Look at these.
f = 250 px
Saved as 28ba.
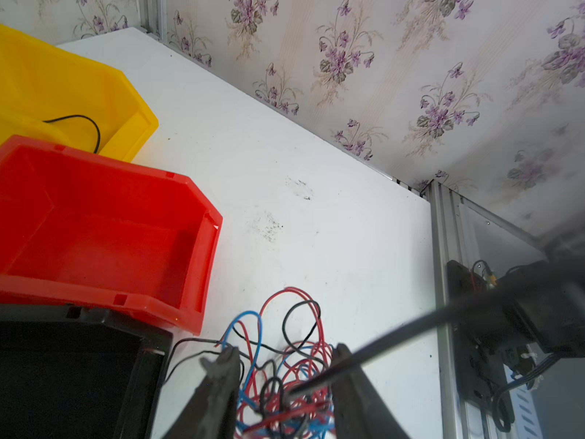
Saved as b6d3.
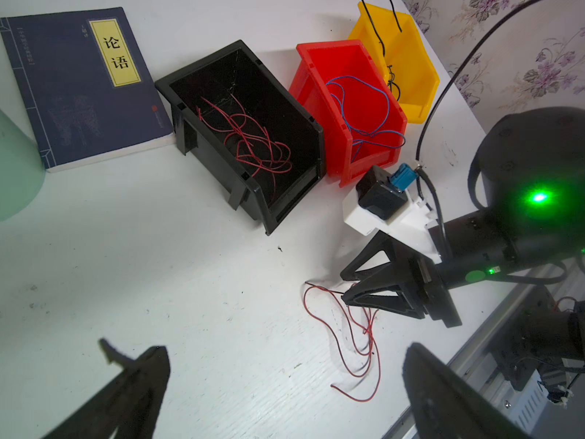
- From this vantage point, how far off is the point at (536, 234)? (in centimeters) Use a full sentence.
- Measured from the camera, the point at (536, 234) is 18.4 cm away.
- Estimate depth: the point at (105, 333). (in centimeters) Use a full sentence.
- Measured from the camera, the point at (105, 333) is 22.9 cm away.
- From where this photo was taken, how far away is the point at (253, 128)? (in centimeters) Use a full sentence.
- The depth at the point at (253, 128) is 34.7 cm.
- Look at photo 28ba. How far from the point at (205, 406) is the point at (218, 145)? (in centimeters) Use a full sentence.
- The distance from the point at (218, 145) to the point at (205, 406) is 37.3 cm.
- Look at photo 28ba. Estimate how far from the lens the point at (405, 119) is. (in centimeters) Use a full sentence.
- The range from the camera to the point at (405, 119) is 53.4 cm.
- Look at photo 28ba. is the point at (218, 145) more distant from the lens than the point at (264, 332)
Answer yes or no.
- Yes
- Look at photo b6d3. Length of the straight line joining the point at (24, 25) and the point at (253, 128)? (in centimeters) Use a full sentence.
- Measured point to point, the point at (24, 25) and the point at (253, 128) are 27.7 cm apart.
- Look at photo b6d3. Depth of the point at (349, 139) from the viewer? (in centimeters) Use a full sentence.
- The distance from the camera to the point at (349, 139) comes out to 30.5 cm.
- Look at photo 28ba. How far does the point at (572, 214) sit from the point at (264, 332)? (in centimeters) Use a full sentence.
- The estimated distance from the point at (572, 214) to the point at (264, 332) is 71.3 cm.
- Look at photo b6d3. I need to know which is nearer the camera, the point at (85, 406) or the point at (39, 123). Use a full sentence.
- Weighing the point at (85, 406) against the point at (39, 123) for camera distance, the nearer is the point at (85, 406).
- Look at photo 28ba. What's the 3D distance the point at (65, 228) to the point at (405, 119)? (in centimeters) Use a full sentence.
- The real-world distance between the point at (65, 228) and the point at (405, 119) is approximately 59.1 cm.
